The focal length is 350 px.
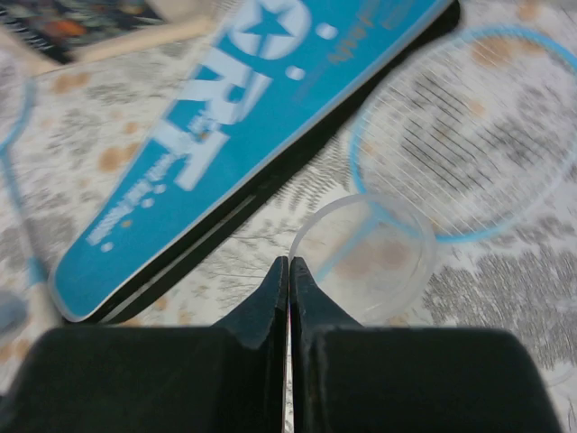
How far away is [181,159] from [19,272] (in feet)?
1.007

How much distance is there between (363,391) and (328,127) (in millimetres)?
388

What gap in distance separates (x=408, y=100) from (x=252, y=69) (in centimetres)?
19.5

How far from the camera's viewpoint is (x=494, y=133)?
1.161ft

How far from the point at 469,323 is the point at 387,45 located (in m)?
0.301

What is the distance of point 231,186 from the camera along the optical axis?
41.3cm

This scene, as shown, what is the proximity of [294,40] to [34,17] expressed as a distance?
1.135 ft

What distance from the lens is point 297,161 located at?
0.406m

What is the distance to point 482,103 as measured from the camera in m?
0.362

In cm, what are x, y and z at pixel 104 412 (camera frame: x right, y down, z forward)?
(-1.6, 1.6, 2.9)

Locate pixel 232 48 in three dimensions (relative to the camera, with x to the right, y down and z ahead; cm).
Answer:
(-7.8, -22.4, 45.6)

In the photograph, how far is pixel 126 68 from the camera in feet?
1.716

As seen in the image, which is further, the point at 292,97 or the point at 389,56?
the point at 292,97

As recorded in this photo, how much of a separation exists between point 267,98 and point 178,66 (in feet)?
0.534

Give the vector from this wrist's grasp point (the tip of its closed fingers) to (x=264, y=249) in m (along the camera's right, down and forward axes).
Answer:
(-0.030, 0.014, 0.254)

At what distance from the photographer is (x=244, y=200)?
42.1cm

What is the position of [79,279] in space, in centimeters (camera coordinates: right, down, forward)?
(-27.2, 7.5, 44.8)

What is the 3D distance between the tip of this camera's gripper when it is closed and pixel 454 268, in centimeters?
25.2

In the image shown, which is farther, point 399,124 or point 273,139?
point 273,139

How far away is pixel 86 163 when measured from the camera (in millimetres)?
511

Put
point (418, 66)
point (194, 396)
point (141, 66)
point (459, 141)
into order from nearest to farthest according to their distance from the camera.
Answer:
point (194, 396) → point (459, 141) → point (418, 66) → point (141, 66)

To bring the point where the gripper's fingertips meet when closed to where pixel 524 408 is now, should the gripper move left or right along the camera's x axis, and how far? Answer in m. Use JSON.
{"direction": "right", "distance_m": 0.021}

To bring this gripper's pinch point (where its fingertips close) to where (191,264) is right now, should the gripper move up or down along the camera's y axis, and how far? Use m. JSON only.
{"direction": "down", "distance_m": 0.034}

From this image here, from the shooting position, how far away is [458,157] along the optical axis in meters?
0.359

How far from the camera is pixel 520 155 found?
343mm

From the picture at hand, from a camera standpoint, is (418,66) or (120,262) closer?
(418,66)

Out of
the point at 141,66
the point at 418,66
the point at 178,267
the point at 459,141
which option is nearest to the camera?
the point at 459,141
